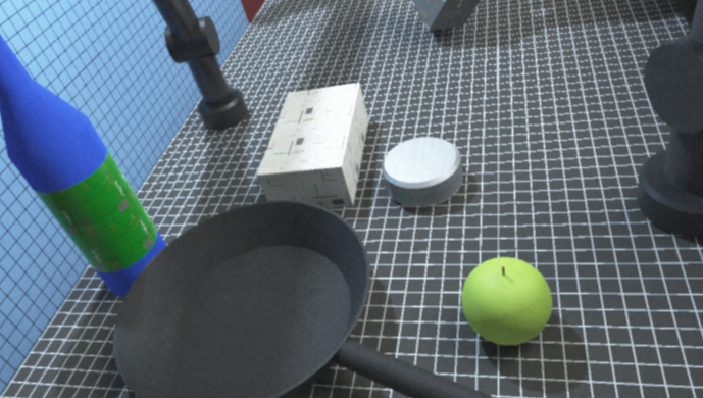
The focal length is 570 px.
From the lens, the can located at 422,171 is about 60 cm away.
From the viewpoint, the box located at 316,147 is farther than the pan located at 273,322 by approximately 10 cm.
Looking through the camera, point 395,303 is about 52 cm away.
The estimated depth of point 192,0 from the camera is 147 cm.
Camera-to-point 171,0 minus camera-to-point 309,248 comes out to 10 cm.
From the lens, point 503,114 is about 70 cm away.
